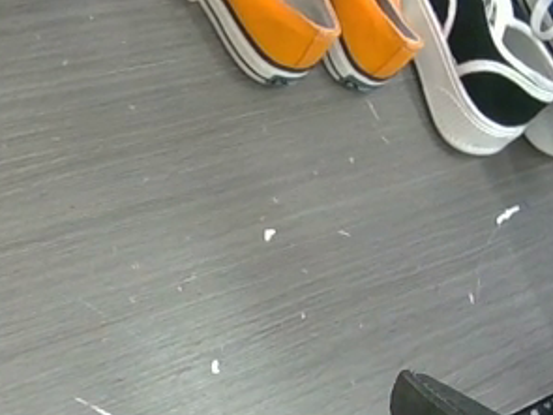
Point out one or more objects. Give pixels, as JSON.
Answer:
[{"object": "black-and-white lace-up", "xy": [467, 2]}]

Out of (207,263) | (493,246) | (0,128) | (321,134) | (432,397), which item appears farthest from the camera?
(493,246)

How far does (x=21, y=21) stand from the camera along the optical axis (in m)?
0.494

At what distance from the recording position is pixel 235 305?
1.649 ft

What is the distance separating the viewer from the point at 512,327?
619 millimetres

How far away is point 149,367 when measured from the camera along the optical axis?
0.458 metres

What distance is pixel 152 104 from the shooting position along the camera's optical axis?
522 mm

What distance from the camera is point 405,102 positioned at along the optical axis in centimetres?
64.0

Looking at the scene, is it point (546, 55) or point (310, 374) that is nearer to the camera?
point (310, 374)

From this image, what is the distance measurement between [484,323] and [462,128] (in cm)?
15.8

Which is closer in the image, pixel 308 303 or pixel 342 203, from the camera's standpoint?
pixel 308 303

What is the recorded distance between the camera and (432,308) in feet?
1.918

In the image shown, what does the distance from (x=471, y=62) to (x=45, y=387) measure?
1.341ft

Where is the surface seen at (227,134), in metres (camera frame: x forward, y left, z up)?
(0.545, 0.037, 0.052)

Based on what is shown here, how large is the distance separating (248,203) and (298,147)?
0.067 meters

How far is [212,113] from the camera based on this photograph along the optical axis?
544mm

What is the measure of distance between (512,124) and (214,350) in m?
0.312

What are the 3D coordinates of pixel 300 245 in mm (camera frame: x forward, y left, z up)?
(544, -17, -28)
